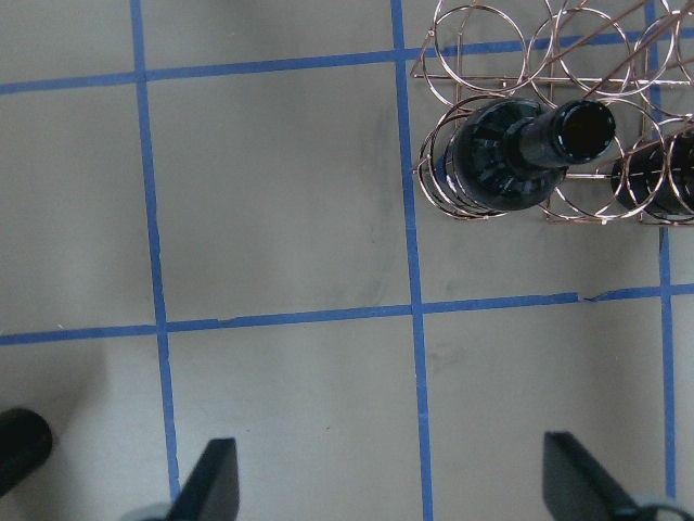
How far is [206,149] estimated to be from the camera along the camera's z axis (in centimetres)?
46.8

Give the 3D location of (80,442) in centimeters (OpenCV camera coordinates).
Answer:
(-26.5, 17.9, 48.4)

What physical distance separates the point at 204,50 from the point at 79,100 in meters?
0.13

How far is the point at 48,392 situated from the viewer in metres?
0.48

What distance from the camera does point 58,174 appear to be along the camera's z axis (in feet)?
1.54

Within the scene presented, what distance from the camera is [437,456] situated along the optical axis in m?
0.48

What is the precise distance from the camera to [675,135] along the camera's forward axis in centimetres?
36.2

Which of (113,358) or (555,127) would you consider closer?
(555,127)

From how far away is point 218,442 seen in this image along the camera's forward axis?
140mm

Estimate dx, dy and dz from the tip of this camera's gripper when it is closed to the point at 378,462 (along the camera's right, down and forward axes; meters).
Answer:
(0.014, 0.139, 0.325)

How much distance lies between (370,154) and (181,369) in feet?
0.89

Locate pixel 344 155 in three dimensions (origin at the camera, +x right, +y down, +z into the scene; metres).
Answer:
(-0.009, -0.095, 0.469)

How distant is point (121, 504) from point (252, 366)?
188 mm

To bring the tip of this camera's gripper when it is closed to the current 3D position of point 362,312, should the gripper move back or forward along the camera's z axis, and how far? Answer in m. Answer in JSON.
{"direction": "forward", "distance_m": 0.317}

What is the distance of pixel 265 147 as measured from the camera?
468mm

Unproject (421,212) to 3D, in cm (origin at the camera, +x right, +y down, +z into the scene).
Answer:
(6.4, -4.3, 47.1)

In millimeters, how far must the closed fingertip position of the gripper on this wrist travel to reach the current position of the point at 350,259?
320

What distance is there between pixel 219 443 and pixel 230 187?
0.36m

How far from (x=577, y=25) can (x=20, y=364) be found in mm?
617

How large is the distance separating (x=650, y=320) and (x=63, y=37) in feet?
2.01

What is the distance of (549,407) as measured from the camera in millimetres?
481

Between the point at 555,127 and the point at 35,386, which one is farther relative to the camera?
the point at 35,386

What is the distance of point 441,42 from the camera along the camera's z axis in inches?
18.27

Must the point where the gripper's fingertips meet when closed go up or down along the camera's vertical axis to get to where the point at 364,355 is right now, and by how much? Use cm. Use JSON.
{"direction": "down", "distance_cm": 3.4}
